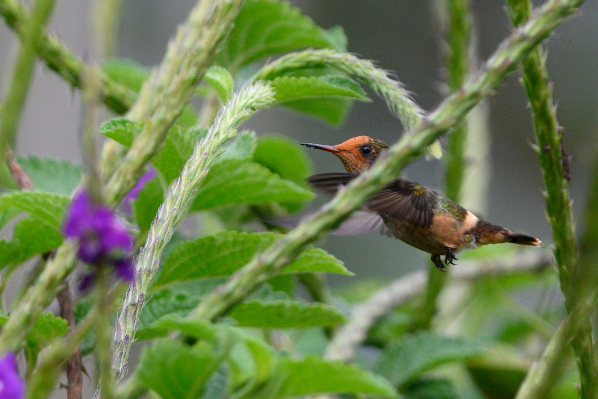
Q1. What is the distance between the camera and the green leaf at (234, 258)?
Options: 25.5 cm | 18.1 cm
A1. 25.5 cm

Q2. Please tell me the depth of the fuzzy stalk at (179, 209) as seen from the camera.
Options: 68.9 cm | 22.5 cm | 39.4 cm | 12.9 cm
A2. 22.5 cm

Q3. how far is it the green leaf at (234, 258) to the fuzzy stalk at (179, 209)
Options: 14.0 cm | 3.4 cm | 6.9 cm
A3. 3.4 cm

